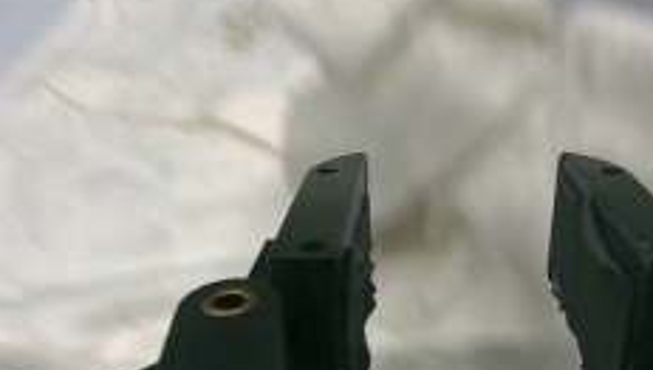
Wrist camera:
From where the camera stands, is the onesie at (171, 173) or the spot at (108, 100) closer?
The onesie at (171, 173)
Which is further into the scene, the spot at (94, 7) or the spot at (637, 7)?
The spot at (94, 7)
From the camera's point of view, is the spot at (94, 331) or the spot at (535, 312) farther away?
The spot at (94, 331)
